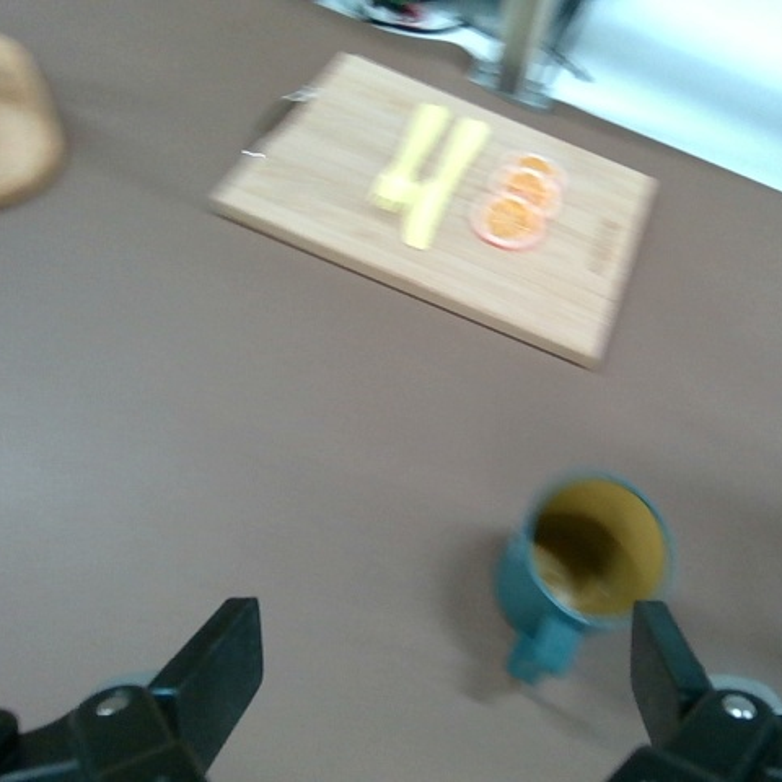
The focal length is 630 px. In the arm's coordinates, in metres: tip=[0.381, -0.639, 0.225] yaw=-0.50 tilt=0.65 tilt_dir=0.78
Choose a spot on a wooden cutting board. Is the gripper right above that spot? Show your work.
Wooden cutting board: pixel (551, 297)
Where the gripper would land: (387, 708)
Gap right in the image ≈ 0.114 m
Gap up in the image ≈ 0.303 m
Image right, in the arm's axes = (cos(yaw), sin(yaw)) = (cos(-0.50), sin(-0.50)) = (0.878, -0.479)
Image up, in the arm's axes = (-sin(yaw), cos(yaw)) = (0.479, 0.878)
Move = gap right · image right + gap up · image up = 0.114 · (0.878, -0.479) + 0.303 · (0.479, 0.878) = (0.245, 0.211) m
New position = tip + move = (0.381, -0.639) + (0.245, 0.211) = (0.626, -0.428) m
Length of the move = √(0.245² + 0.211²) = 0.323 m
Lined up (within 0.02 m)? 0.323 ≥ 0.02, so no
